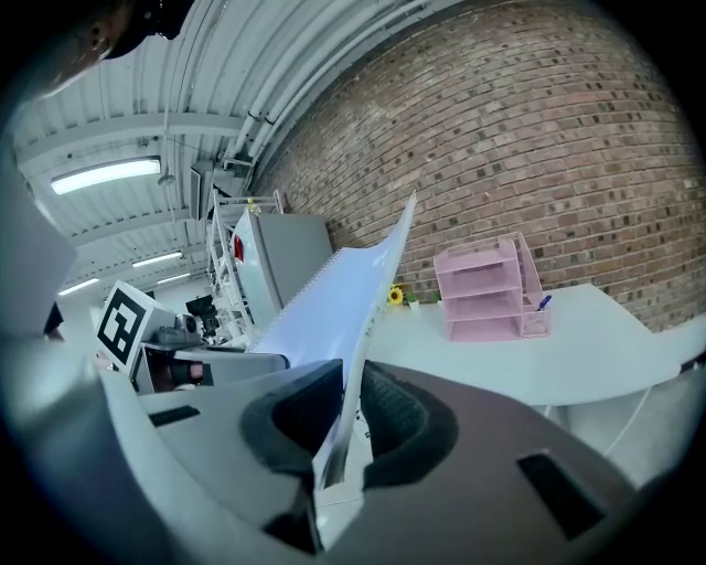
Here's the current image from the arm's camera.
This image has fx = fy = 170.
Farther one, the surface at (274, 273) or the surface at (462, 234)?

The surface at (274, 273).

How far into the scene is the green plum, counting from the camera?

Not found.

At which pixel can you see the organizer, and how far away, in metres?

(485, 289), 0.391 metres

